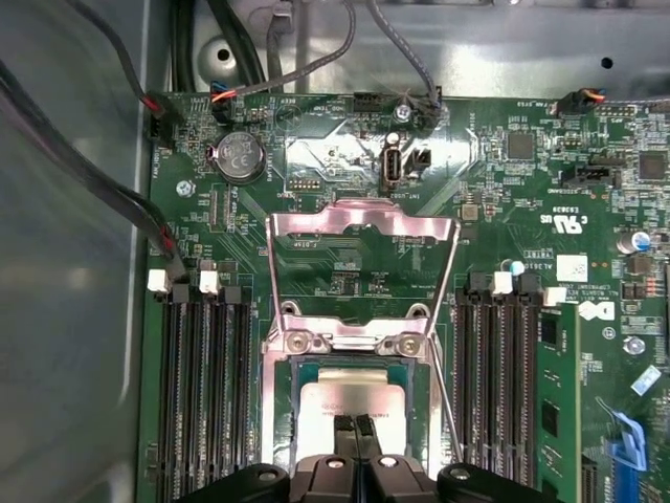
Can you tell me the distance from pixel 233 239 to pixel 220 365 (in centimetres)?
5.4

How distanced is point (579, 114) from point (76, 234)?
20.8cm

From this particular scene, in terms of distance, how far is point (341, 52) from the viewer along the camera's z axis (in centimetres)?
16.5

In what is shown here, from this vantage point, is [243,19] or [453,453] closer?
[453,453]

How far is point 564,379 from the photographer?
5.93 inches

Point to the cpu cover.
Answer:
(360,221)

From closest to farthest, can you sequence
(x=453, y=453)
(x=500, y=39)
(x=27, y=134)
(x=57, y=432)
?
(x=27, y=134) < (x=57, y=432) < (x=453, y=453) < (x=500, y=39)

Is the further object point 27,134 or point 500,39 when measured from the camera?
point 500,39

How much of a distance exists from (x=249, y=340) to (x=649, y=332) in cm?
17.2

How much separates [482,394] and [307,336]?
0.077 metres

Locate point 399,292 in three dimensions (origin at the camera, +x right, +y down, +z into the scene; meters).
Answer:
(0.027, 0.016, 0.178)

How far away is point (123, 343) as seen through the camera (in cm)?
16.8

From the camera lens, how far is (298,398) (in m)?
0.171

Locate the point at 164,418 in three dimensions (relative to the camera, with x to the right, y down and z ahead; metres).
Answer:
(-0.072, 0.068, 0.174)

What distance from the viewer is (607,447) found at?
0.174 metres

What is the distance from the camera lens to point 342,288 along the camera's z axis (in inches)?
7.03

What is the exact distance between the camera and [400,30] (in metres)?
0.199

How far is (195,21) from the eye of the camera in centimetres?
20.4
